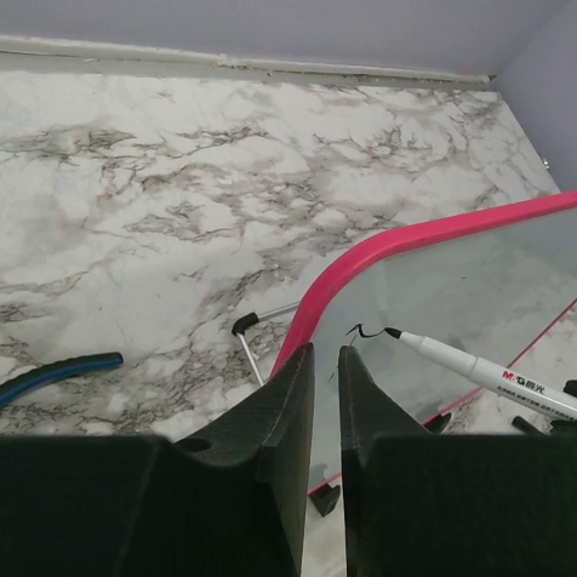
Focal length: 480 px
The left/right gap between the gripper fingers and the white marker at pixel <529, 393> measures 2.8 inches to the right.
The camera sees the white marker at pixel <529, 393> at a depth of 6.6 inches.
